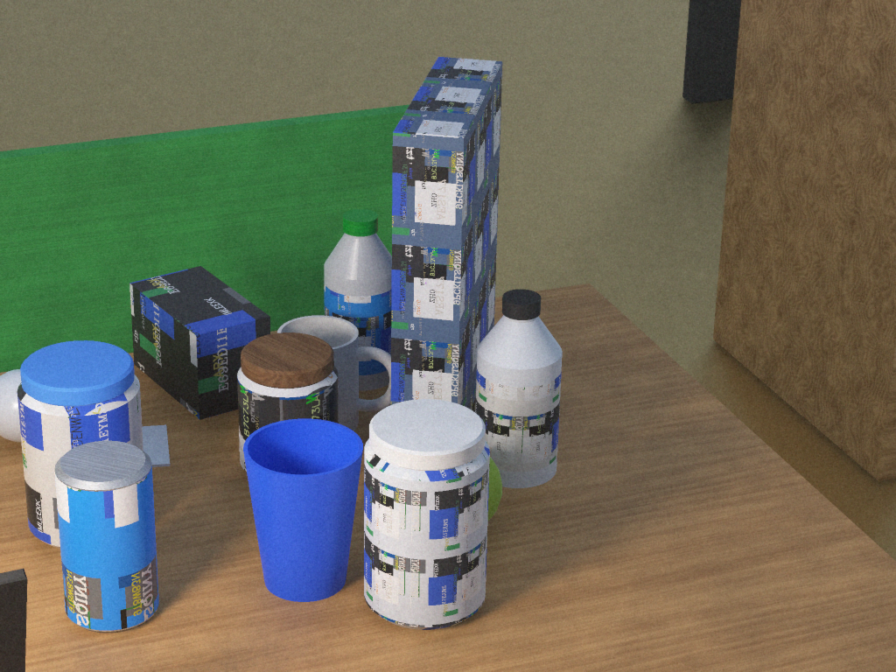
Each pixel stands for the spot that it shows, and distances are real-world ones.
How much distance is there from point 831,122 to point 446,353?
1834mm

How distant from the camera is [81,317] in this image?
206.8 centimetres

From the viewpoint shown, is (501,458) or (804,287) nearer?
(501,458)

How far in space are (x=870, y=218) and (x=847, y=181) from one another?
8.2 cm

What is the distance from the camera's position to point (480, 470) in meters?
1.391

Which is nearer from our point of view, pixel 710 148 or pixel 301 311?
pixel 301 311

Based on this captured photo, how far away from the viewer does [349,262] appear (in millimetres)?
1715

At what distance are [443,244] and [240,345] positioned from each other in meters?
0.248

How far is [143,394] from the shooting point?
1.745 meters

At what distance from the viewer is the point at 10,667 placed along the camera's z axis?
119.3 centimetres

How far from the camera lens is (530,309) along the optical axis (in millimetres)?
1565

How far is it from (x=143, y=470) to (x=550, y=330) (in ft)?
1.915

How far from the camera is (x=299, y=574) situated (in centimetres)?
144.6

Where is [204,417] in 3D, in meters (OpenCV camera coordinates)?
(-0.205, 0.069, 1.705)

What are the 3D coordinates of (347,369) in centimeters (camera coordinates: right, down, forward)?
(-8.2, 2.8, 165.9)

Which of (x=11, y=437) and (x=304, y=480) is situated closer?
(x=304, y=480)

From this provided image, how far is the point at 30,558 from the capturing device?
150.5cm
